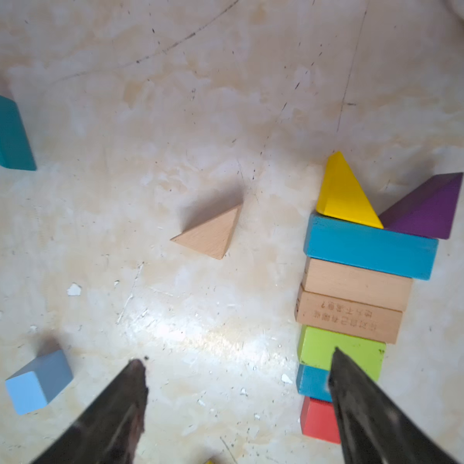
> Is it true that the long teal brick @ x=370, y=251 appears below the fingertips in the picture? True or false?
false
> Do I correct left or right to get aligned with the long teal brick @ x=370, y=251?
right
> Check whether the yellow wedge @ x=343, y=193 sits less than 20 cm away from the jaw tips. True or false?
true
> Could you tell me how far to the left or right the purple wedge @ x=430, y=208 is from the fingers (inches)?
right by 5.0 in
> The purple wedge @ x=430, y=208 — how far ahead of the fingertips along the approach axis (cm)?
9.8 cm
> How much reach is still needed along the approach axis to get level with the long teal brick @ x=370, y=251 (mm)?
100 mm
